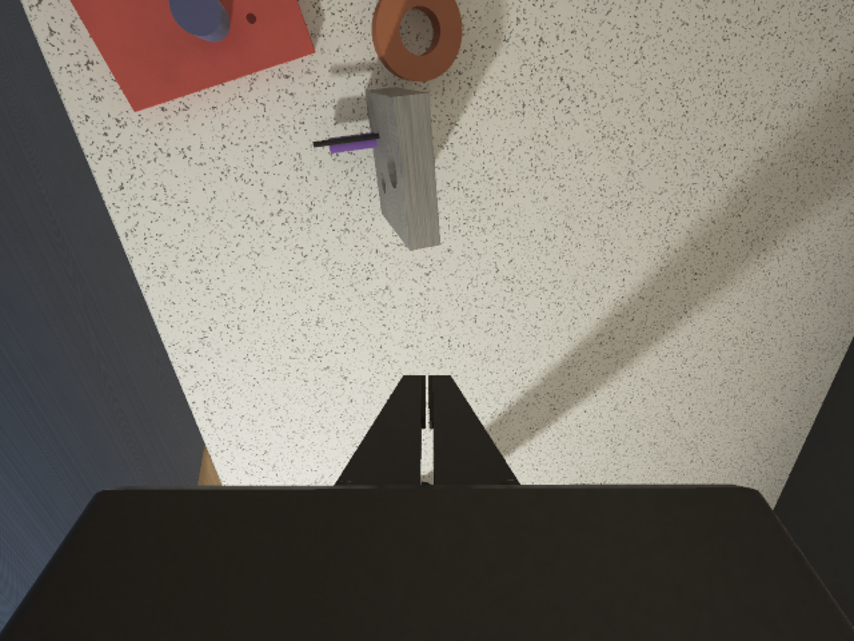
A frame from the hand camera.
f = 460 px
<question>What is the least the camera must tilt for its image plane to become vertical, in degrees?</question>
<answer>roughly 57°</answer>
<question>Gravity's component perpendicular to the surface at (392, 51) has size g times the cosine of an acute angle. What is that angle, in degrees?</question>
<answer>roughly 0°</answer>
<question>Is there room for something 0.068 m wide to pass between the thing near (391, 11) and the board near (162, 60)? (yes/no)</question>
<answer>no</answer>
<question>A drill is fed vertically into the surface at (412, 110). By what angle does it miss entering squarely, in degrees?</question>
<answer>roughly 0°</answer>
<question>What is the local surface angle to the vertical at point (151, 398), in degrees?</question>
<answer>roughly 0°</answer>
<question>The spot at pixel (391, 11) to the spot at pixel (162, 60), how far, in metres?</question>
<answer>roughly 0.164 m</answer>
